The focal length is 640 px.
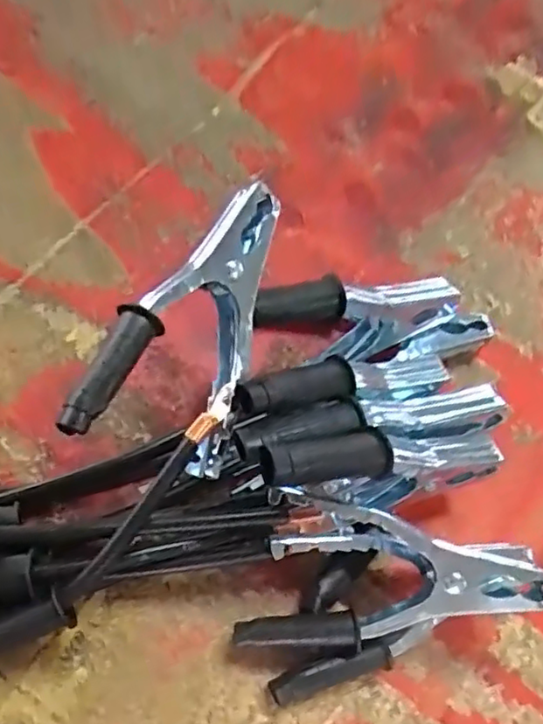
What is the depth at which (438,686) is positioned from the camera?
1.044 feet

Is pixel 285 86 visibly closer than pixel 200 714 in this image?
No

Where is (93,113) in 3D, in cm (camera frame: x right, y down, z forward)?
(-13.8, -18.0, 51.3)

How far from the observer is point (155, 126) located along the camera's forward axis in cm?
50.5

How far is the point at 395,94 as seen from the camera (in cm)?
56.3

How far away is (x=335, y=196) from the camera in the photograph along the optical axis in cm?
49.6

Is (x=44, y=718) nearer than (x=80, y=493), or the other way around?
(x=44, y=718)

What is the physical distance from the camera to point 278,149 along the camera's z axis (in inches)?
20.11

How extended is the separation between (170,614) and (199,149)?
33.6 centimetres

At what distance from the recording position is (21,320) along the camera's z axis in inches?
15.45

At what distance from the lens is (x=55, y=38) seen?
21.34 inches

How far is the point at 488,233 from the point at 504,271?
33 millimetres

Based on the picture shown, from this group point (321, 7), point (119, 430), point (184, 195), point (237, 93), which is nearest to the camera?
point (119, 430)

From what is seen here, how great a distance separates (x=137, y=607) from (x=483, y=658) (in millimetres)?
185

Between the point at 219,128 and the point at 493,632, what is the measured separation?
0.394 meters

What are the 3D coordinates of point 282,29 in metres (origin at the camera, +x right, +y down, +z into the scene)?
(0.002, -0.258, 0.584)

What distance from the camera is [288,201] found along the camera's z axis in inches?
19.18

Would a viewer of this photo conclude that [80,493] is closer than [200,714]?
No

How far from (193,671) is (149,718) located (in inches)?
1.24

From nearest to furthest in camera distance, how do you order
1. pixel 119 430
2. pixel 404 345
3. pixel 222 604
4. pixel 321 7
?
pixel 222 604 < pixel 119 430 < pixel 404 345 < pixel 321 7

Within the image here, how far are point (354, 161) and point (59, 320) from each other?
25.2 centimetres

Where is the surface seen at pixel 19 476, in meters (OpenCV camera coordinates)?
(-0.141, 0.064, 0.335)

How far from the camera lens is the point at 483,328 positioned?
16.67 inches
